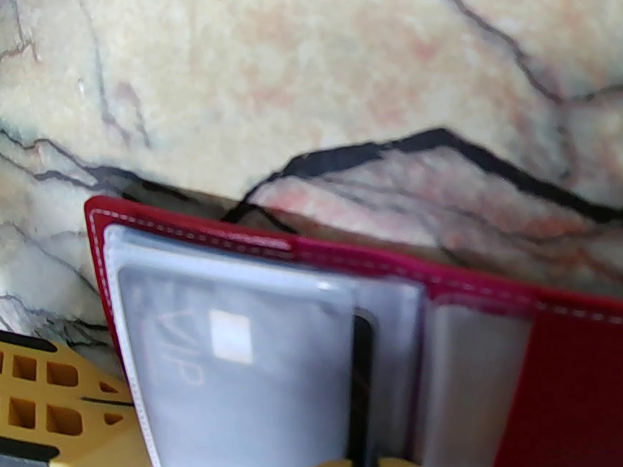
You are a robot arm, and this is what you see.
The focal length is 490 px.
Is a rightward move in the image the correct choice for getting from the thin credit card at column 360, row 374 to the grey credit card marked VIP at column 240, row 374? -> no
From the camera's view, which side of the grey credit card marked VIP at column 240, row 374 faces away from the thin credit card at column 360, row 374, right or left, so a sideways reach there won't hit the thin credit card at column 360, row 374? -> left
